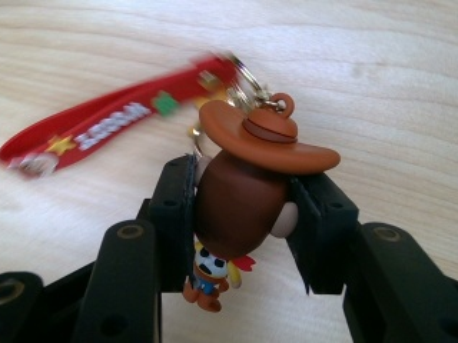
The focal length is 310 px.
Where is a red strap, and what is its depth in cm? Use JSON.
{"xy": [53, 143], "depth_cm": 12.6}
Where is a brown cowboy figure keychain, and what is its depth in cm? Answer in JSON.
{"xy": [245, 210], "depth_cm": 8.7}
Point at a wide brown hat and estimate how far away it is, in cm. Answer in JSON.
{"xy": [258, 137], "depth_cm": 8.7}
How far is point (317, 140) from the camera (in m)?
0.15
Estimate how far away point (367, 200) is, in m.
0.15
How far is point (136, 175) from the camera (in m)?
0.15
